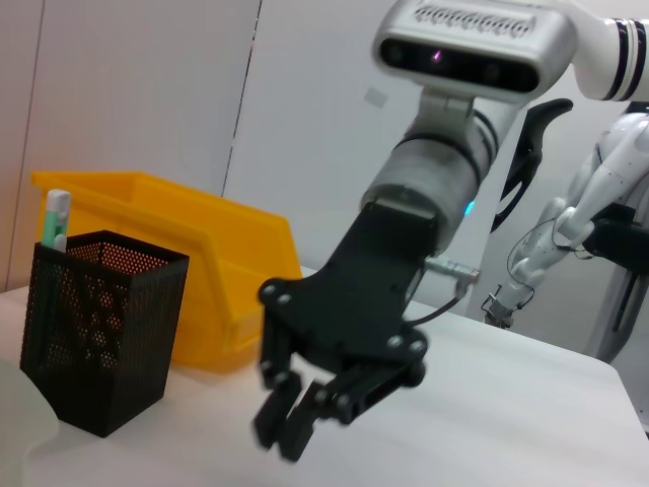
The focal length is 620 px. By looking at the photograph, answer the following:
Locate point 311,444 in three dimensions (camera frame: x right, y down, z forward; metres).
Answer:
(-0.005, 0.141, 0.439)

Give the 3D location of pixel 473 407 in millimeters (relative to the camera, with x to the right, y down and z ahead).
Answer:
(140, 146, 563)

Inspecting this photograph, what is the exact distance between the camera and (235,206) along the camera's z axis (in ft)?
1.973

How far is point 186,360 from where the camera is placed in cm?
50.1

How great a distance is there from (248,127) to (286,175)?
0.294ft

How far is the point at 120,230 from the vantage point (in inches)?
19.82

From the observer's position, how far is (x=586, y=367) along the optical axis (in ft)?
2.450

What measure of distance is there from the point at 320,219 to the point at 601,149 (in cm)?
132.9

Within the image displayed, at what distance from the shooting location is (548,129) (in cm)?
237.8

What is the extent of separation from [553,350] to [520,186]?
1.484 m

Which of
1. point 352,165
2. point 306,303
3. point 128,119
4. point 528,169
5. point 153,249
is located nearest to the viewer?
point 306,303

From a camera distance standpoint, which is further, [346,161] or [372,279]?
[346,161]

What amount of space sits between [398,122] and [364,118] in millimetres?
47

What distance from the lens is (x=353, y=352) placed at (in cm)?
29.5

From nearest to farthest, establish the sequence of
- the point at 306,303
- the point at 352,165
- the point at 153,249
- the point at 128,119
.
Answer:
1. the point at 306,303
2. the point at 153,249
3. the point at 128,119
4. the point at 352,165

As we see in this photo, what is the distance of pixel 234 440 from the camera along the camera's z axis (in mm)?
422

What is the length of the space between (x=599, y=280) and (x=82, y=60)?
7.287 feet

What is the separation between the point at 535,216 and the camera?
2.436m

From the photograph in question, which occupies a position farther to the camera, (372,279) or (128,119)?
(128,119)

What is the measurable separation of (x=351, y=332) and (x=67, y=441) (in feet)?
0.657

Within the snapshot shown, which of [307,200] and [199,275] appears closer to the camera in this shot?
[199,275]

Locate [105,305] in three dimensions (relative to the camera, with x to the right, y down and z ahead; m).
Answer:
(-0.128, 0.036, 0.374)

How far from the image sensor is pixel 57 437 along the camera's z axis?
38.2 centimetres
